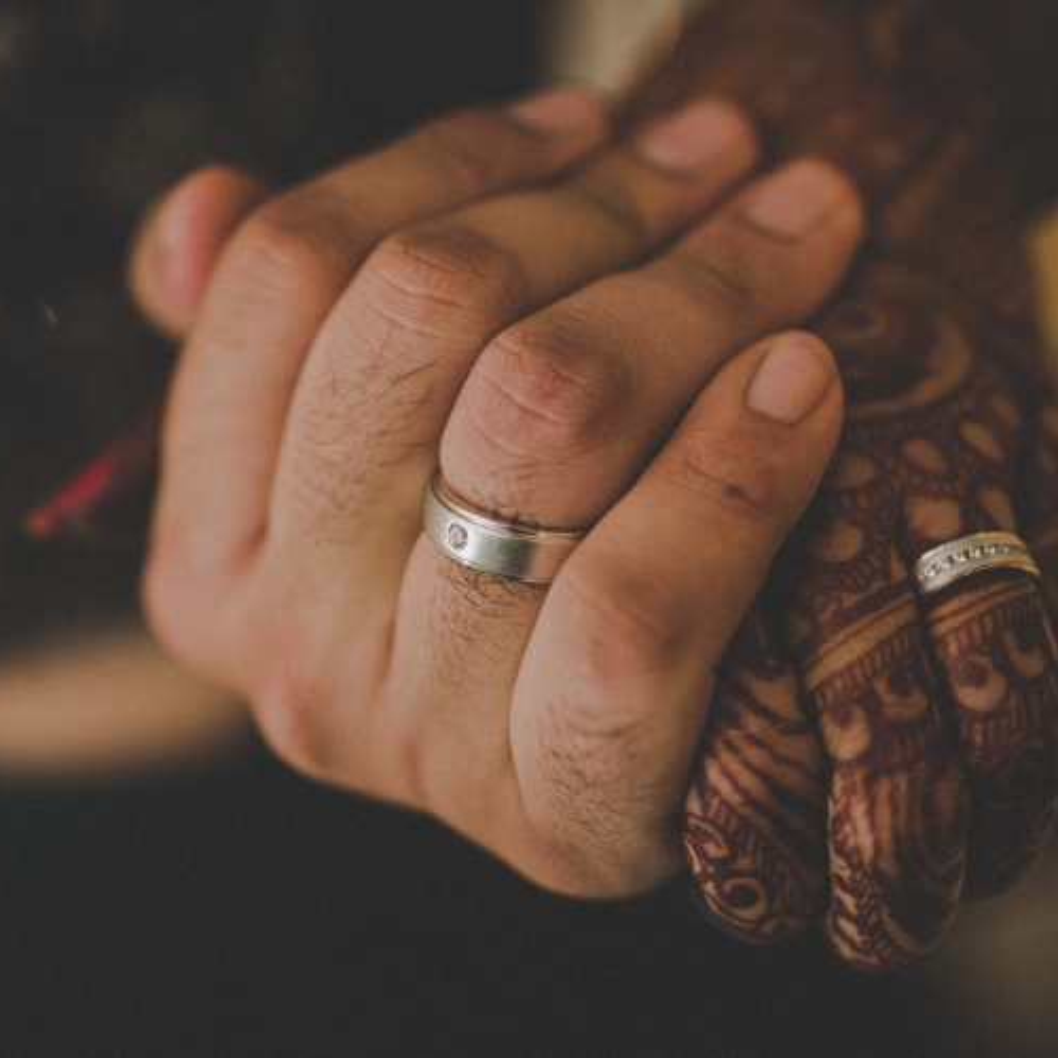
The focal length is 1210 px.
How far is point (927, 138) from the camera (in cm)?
23.5
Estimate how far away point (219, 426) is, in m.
0.202
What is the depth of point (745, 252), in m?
0.202
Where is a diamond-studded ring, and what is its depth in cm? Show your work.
Pixel: (494, 538)
Edge pixels: (424, 513), (561, 563)
Size in pixels = √((561 - 424)² + (563 - 513)²) = 146 px
True size ≈ 2.1 cm
Distance = focal length · true size / size in pixels = 1210 · 2.1 / 146 = 17.4 cm
